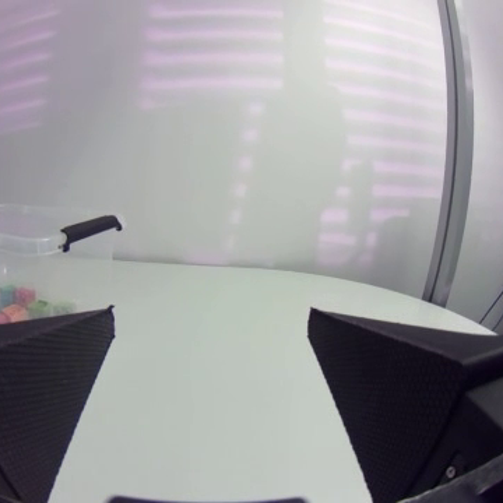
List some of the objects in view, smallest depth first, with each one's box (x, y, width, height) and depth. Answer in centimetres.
1. small colorful block: [14, 288, 22, 19]; 31.6 cm
2. small colorful block: [28, 300, 22, 19]; 31.7 cm
3. small colorful block: [1, 305, 28, 16]; 33.1 cm

